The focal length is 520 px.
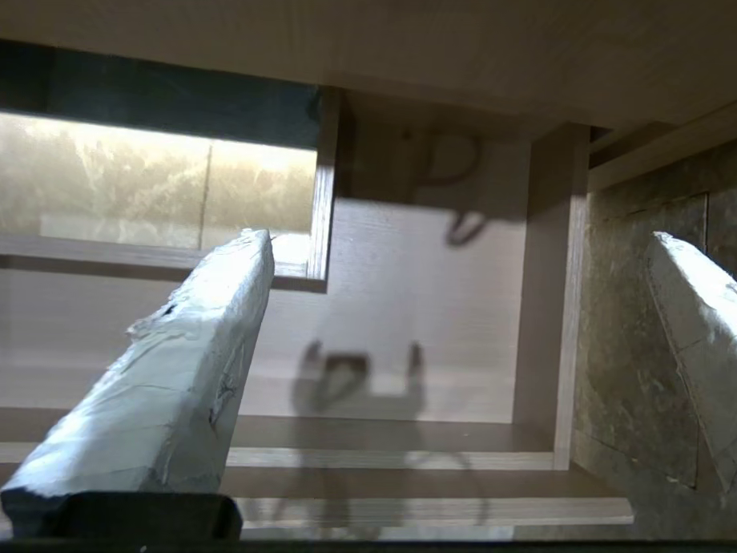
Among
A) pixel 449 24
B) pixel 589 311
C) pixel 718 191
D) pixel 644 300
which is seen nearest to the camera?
pixel 449 24

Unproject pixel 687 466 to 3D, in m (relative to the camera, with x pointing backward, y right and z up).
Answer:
(-0.435, 0.290, -0.172)

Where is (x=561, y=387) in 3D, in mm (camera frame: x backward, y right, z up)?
(-475, 186, -106)

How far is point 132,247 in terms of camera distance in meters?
0.44

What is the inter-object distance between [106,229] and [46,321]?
104 mm

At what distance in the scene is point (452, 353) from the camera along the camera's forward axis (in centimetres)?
56.3

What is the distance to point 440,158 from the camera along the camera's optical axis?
1.875 ft

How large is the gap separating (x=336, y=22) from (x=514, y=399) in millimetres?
428

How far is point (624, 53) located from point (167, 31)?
28.0 cm

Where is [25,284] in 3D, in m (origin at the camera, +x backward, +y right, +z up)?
(-0.523, -0.326, -0.008)

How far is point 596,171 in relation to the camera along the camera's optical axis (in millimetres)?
524

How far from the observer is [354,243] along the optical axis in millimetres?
559

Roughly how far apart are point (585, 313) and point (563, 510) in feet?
1.01

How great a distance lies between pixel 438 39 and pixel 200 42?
0.506 ft

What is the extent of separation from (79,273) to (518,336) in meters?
0.46

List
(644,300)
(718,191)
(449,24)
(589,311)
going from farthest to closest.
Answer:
(589,311) > (644,300) > (718,191) > (449,24)

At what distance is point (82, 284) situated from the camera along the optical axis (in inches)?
20.84

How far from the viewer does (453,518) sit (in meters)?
0.39

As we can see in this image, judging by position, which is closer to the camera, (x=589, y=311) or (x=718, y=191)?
(x=718, y=191)

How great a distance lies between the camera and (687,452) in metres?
0.44

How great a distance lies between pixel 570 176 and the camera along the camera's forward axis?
1.574 feet

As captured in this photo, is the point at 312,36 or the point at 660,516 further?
the point at 660,516
